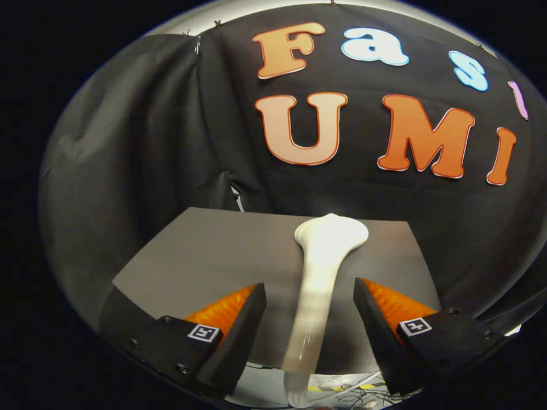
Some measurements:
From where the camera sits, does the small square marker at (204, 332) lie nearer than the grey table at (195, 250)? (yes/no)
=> yes
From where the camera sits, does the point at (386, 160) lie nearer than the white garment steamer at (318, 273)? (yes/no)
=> no
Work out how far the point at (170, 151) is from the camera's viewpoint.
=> Roughly 62.3 cm.
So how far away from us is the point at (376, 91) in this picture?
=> 45.7 cm, roughly.
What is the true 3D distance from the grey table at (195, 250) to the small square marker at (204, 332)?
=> roughly 26.6 cm
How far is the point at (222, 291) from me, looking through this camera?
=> Somewhere near 22.6 cm.
